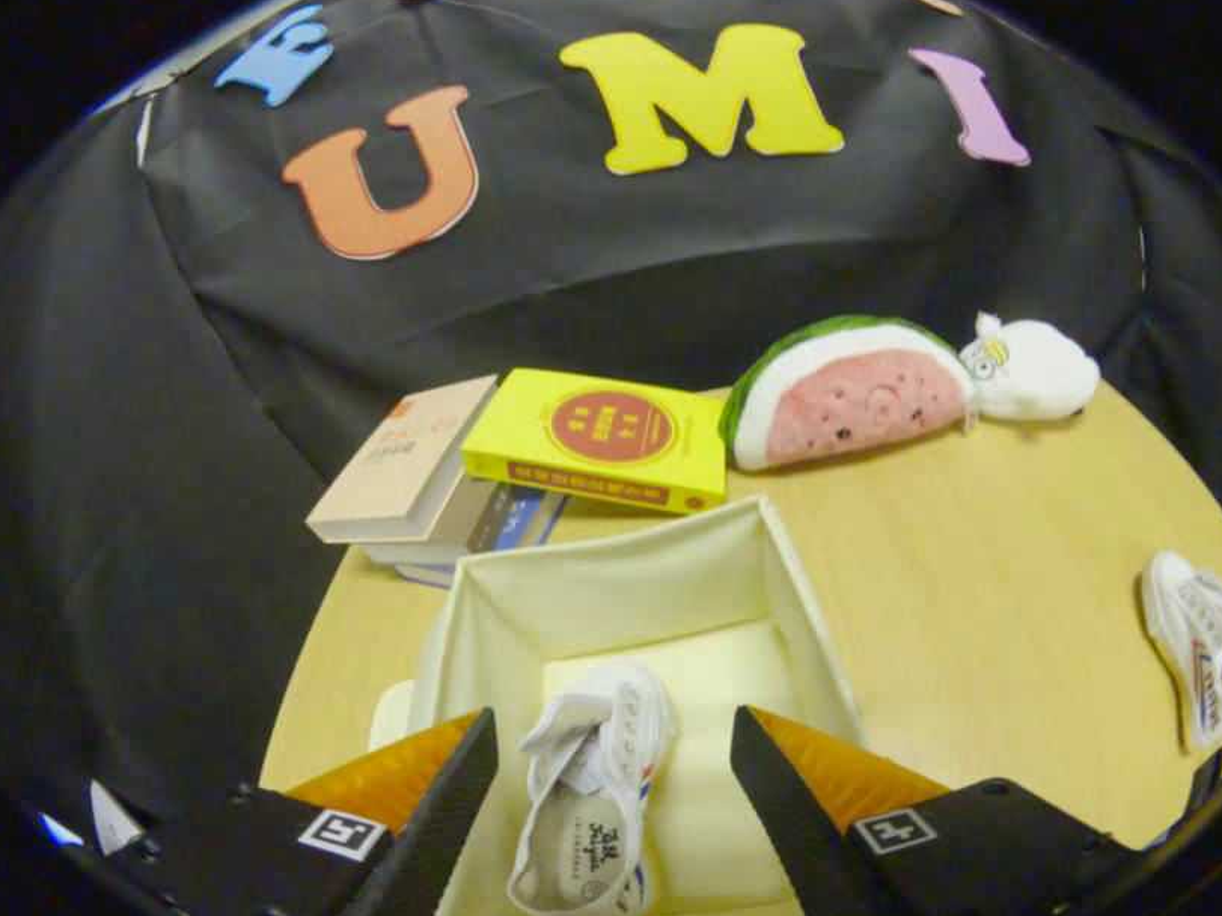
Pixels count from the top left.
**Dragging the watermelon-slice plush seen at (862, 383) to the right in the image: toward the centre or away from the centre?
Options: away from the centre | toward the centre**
away from the centre

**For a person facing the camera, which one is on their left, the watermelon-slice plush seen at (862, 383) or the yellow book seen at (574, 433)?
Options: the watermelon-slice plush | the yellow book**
the watermelon-slice plush

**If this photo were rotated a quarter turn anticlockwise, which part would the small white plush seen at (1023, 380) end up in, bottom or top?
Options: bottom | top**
top

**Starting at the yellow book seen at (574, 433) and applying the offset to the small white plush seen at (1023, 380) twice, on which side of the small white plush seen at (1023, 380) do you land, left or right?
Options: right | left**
right

